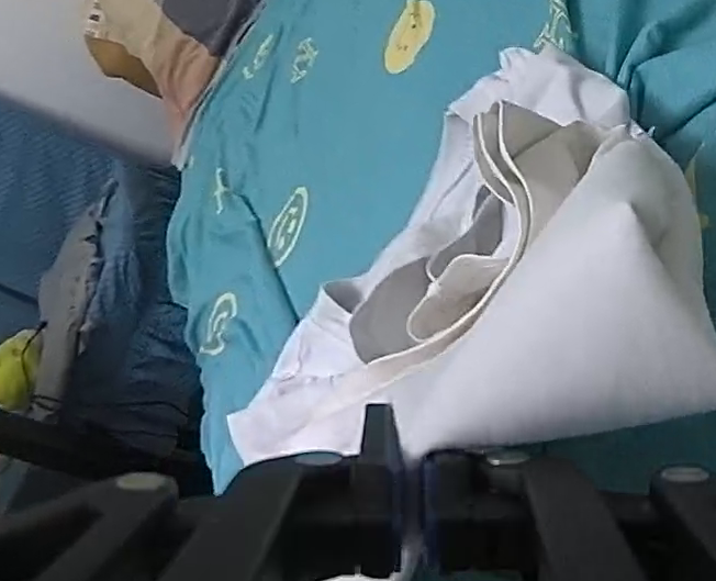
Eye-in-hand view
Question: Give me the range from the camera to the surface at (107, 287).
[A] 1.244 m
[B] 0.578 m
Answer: A

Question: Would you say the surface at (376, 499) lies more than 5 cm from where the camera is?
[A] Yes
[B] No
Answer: A

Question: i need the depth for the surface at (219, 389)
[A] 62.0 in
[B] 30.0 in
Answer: B

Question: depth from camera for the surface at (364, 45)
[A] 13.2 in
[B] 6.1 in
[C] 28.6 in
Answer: C

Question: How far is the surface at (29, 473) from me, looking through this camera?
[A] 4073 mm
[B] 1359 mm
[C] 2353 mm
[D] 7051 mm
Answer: B

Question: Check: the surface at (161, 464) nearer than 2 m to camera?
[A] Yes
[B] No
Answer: A

